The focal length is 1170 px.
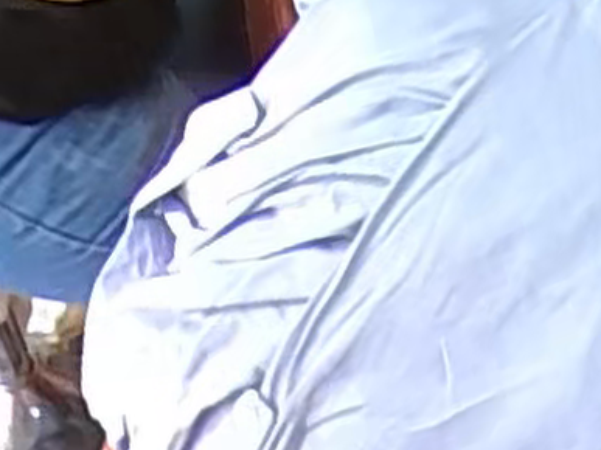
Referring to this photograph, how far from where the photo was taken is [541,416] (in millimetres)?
398

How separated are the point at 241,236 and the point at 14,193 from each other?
0.435 m

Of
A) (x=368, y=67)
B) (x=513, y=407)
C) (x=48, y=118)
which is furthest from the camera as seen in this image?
(x=48, y=118)

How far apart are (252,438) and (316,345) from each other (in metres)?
0.052

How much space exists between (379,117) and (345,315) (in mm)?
78

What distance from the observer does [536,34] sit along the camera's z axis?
1.451 feet

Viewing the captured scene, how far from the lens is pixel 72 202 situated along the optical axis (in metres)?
0.887

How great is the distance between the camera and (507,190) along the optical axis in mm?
419

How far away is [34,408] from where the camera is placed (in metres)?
1.275

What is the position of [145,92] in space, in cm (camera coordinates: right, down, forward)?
(-11.5, -10.0, 90.5)

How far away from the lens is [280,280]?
45.8cm

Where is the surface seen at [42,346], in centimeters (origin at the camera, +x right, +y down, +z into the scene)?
(-29.0, 13.9, 138.1)

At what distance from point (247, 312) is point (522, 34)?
15.3cm

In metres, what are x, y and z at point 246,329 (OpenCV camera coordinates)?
(-0.021, 0.041, 0.468)

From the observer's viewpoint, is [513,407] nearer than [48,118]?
Yes

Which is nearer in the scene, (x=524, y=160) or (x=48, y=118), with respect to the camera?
(x=524, y=160)

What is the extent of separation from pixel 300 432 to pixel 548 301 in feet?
0.364

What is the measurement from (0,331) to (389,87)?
103.0 centimetres

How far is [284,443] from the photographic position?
1.490ft

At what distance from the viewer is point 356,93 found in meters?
0.464

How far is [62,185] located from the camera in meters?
0.882

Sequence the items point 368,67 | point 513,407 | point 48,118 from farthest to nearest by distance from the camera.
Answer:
point 48,118
point 368,67
point 513,407
